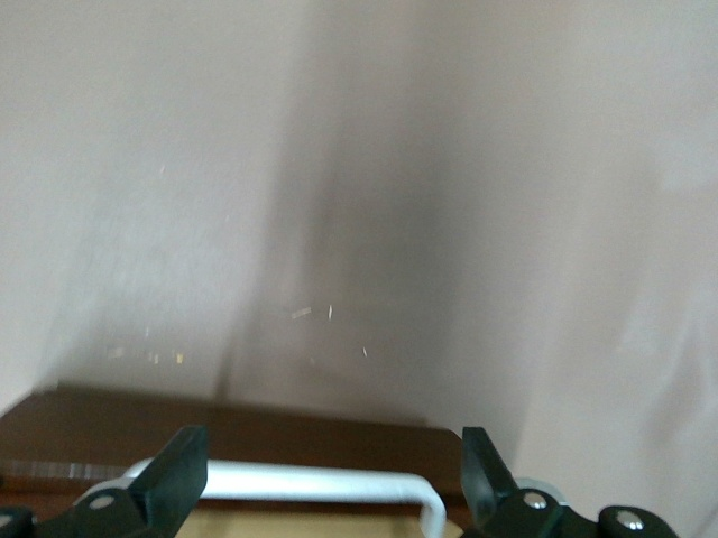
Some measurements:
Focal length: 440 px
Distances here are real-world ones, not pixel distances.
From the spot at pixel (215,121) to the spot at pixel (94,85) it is 8.3cm.
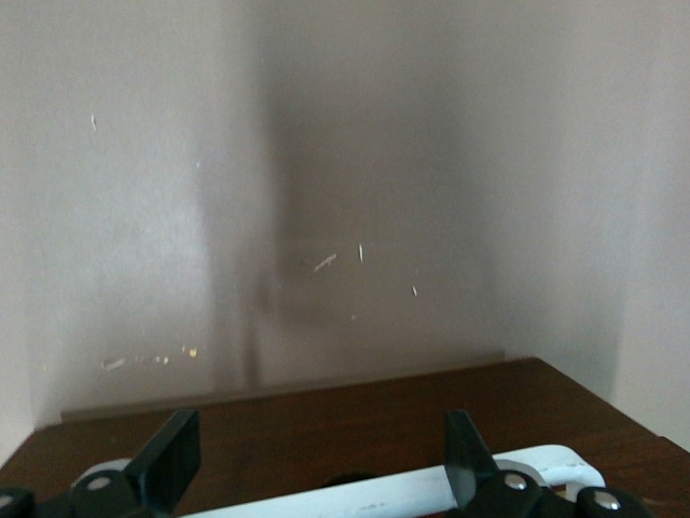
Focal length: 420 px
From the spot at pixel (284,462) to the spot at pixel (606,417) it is 18.4cm.
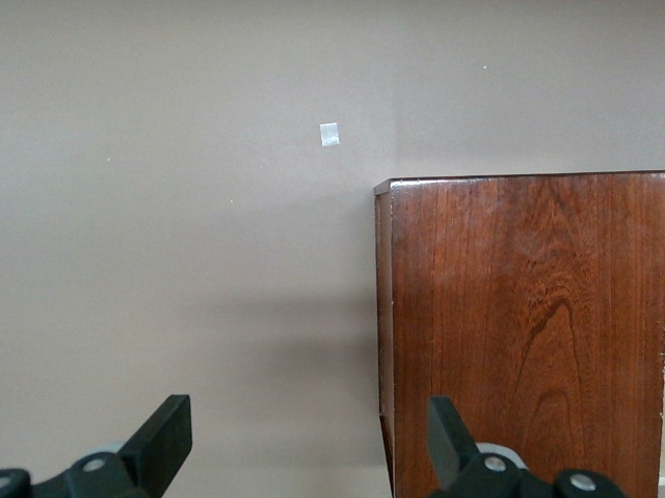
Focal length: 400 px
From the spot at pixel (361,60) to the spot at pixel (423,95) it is 9.8cm.
